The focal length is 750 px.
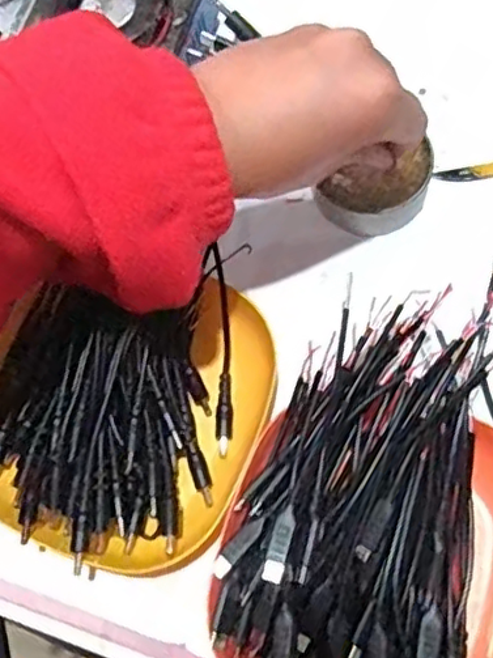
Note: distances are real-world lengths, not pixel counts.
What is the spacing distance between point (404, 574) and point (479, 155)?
0.737ft

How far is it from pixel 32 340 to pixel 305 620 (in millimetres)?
186

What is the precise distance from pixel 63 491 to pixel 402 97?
0.23 meters

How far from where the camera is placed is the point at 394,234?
1.294 ft

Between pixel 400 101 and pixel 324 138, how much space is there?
0.04m

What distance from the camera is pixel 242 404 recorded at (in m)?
0.37

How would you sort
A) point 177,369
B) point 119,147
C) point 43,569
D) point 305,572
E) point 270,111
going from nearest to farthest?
point 119,147 → point 270,111 → point 305,572 → point 177,369 → point 43,569

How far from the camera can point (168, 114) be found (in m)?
0.26

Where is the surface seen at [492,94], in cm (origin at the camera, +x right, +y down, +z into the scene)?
(14.1, -13.4, 41.7)

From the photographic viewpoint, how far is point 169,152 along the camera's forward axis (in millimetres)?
262

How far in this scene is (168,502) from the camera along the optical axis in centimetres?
34.7

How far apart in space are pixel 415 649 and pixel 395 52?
1.044ft

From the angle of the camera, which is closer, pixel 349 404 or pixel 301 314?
pixel 349 404

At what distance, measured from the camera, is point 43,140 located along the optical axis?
0.25 metres

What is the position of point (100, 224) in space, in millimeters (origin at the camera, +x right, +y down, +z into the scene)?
(-51, -37, 261)

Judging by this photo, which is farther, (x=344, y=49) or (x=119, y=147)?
(x=344, y=49)

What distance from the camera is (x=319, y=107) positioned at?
0.28m

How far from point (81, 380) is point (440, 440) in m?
0.17

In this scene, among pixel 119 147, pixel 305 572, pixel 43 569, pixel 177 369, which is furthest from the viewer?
pixel 43 569

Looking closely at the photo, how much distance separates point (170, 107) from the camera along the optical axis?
26.3 cm

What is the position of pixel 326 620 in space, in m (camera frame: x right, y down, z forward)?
(0.033, 0.119, 0.318)

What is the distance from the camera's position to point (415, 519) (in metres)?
0.32

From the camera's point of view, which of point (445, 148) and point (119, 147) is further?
point (445, 148)
